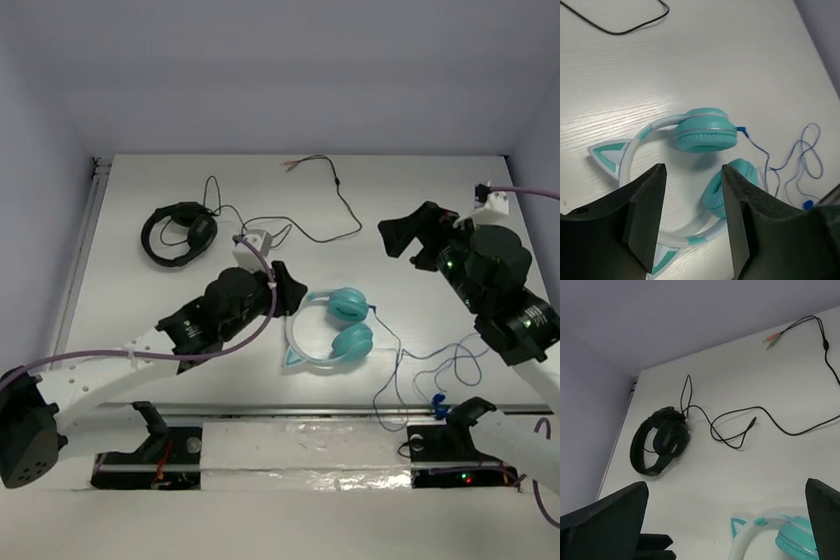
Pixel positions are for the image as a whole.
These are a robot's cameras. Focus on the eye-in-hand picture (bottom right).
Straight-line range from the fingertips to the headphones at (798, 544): 9.8in.
